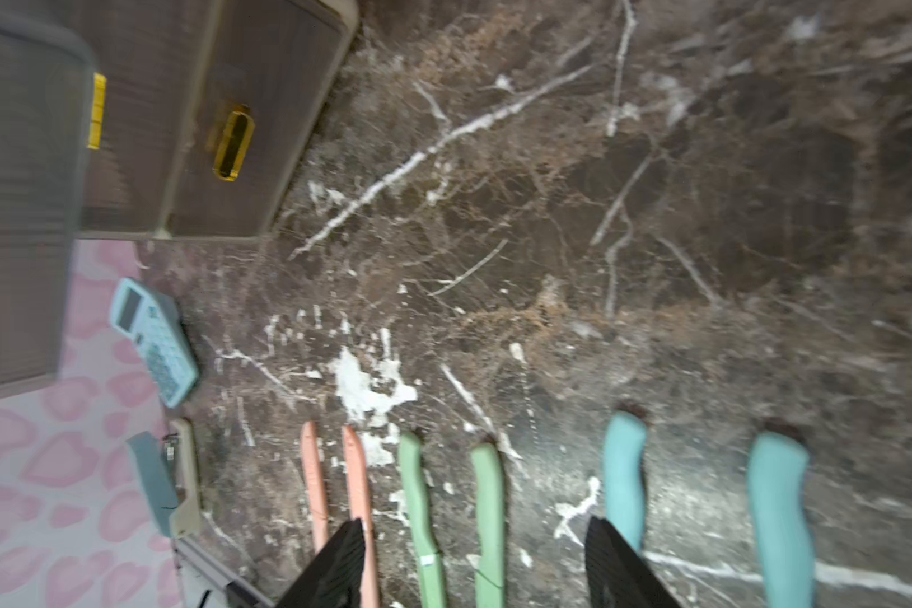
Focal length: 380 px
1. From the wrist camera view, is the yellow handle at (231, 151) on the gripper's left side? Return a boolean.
true
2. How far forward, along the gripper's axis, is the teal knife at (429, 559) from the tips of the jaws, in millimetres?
115mm
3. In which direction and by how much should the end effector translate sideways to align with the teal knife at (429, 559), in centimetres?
3.3cm to the left
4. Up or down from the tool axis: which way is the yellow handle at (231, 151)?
up
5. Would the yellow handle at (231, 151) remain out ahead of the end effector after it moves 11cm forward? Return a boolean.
true
